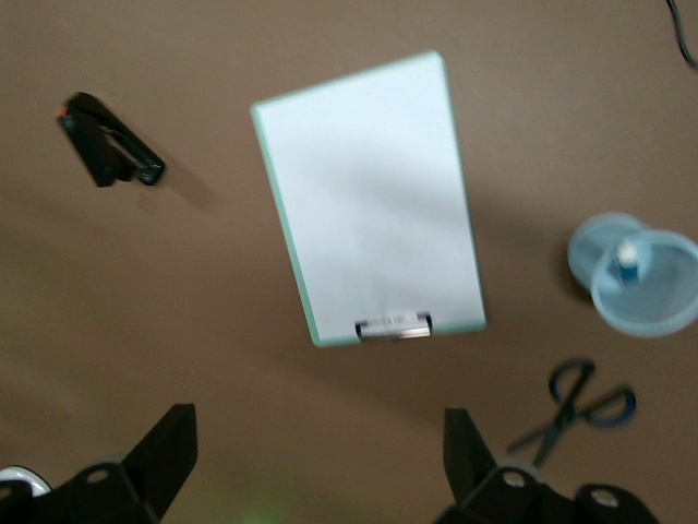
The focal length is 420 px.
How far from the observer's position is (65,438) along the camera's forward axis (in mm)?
724

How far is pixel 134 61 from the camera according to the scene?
514 mm

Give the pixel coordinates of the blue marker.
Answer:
(625, 262)

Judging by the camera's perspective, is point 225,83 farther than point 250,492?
No

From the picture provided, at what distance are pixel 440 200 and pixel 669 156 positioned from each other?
0.227 metres

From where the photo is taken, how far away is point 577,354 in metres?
0.488

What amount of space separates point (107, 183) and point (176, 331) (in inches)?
9.14

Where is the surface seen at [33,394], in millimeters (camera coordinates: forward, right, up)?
(713, -543, -223)

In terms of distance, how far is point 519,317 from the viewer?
492mm

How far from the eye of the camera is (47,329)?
666 millimetres

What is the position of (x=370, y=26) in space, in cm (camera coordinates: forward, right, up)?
(44.6, 2.0, 25.2)

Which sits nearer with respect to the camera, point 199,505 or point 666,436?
point 666,436

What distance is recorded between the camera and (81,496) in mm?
99

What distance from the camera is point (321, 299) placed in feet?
1.775

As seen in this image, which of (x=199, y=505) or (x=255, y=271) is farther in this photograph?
(x=199, y=505)

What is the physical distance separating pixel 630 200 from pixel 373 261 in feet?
0.923

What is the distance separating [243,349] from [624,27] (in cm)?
56.9

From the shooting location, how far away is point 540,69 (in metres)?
0.421
